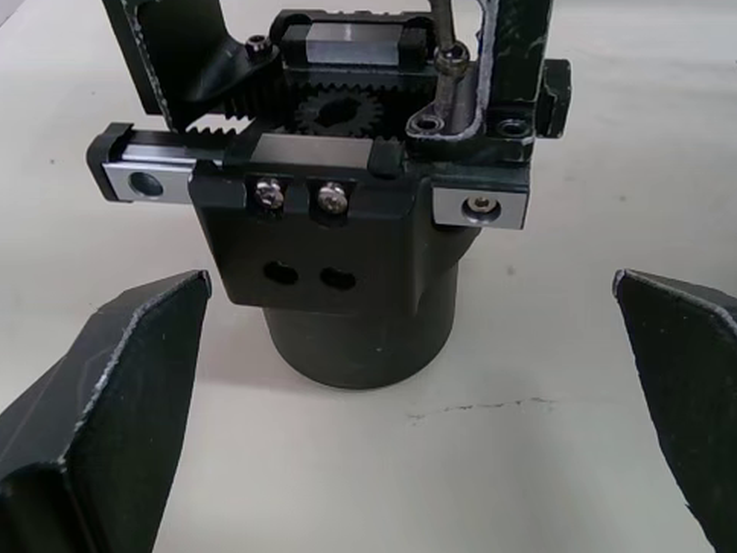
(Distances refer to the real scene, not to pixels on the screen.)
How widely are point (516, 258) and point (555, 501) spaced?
0.06 m

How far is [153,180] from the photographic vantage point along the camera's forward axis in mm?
101

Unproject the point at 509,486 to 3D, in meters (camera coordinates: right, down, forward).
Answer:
(0.028, 0.041, 0.119)

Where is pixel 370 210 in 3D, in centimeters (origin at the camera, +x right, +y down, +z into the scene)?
(0.0, -0.9, 8.2)

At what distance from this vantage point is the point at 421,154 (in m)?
0.09

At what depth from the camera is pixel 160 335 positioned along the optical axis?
8.0 centimetres

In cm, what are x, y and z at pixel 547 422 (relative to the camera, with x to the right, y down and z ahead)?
(3.8, 3.1, 12.7)

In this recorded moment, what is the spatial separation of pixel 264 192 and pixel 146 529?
0.05 metres

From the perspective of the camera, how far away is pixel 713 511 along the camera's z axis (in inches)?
3.00

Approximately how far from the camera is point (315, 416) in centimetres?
13.3

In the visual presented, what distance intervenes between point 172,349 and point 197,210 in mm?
21

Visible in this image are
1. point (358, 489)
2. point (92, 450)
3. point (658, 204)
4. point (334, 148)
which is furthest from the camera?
point (658, 204)

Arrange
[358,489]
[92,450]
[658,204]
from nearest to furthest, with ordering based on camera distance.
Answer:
[92,450] → [358,489] → [658,204]

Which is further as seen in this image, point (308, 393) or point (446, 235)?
point (308, 393)

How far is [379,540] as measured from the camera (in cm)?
11.5

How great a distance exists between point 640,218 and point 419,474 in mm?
94

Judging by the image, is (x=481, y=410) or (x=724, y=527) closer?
(x=724, y=527)

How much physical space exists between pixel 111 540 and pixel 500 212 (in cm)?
6.4

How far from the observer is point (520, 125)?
0.09 meters

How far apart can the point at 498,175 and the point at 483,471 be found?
0.213ft

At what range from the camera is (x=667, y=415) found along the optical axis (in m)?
0.09

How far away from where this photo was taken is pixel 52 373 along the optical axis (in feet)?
0.22
